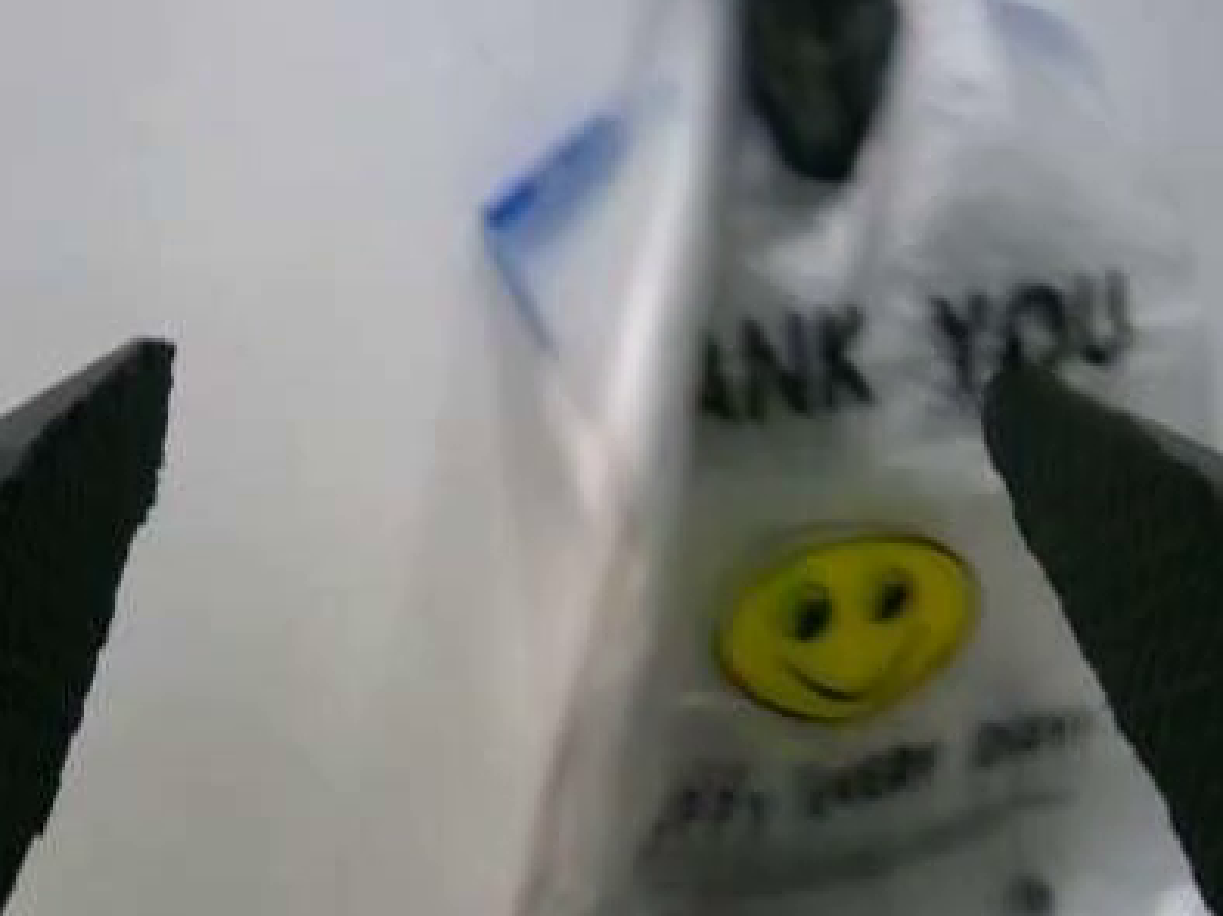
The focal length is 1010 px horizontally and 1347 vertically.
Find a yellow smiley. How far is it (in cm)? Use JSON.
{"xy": [845, 625], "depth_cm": 41.1}
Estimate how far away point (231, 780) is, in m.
0.400
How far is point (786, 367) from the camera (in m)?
0.397
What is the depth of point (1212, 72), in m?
0.536
